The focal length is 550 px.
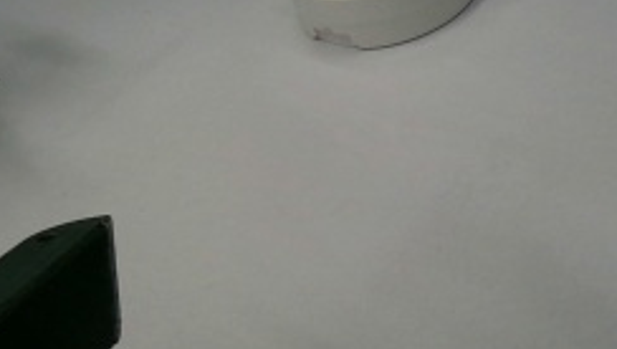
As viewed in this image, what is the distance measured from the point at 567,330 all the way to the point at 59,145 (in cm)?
26.8

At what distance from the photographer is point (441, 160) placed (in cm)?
21.1

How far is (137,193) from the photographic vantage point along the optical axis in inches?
10.12

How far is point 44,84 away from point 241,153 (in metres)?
0.18

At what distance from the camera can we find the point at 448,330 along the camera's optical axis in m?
0.17

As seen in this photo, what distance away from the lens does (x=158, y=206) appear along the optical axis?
0.25m

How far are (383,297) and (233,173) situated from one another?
95 mm

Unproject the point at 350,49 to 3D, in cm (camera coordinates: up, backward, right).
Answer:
(6.2, -27.6, 2.1)

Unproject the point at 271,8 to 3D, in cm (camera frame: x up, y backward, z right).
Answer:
(9.8, -32.8, -2.1)

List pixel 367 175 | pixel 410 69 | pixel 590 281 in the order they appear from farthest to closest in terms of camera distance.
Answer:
pixel 410 69 → pixel 367 175 → pixel 590 281

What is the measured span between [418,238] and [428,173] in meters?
0.03

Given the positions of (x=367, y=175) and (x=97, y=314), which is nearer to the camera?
(x=97, y=314)

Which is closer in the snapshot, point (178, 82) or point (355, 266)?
point (355, 266)

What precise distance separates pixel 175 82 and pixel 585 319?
237mm

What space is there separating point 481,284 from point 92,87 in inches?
10.35

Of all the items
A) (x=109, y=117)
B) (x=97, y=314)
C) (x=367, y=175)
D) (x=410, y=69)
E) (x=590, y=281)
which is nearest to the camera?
(x=97, y=314)

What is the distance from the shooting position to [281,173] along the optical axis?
234mm

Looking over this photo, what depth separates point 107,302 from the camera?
8.8 centimetres

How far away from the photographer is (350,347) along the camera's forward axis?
173 millimetres

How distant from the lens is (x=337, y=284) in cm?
19.0

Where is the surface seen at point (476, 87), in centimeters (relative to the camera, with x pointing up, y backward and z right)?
(3.7, -23.0, 7.1)

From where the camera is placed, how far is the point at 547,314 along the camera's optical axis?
0.522ft

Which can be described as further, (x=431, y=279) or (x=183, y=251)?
(x=183, y=251)
